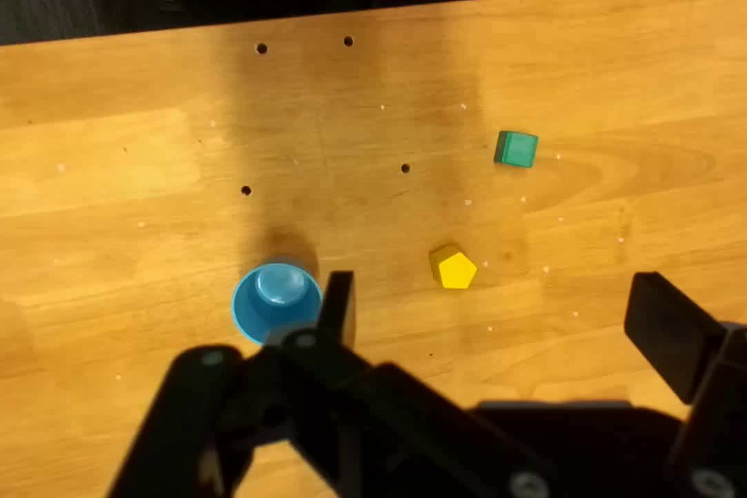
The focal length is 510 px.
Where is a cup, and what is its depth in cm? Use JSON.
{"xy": [265, 307], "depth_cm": 53.0}
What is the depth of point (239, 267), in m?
0.51
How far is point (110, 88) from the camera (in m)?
0.46
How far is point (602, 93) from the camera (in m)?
0.54
